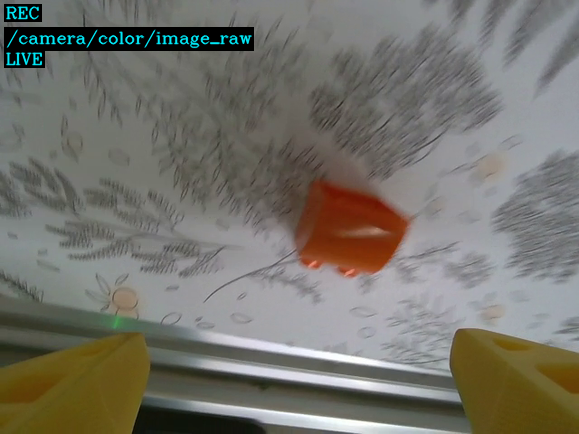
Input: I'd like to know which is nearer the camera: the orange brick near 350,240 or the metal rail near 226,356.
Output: The orange brick
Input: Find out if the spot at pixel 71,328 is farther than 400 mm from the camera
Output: No
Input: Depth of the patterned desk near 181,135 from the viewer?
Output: Approximately 135 mm
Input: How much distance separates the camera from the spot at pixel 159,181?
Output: Approximately 139 mm
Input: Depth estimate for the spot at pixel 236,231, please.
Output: Approximately 147 mm
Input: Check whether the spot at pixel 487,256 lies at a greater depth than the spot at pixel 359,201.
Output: Yes
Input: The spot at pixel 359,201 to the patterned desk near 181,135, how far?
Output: Approximately 73 mm
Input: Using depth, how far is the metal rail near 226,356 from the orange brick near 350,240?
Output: Approximately 87 mm
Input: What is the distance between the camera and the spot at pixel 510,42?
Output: Approximately 135 mm
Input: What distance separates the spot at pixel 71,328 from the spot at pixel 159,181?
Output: Approximately 81 mm
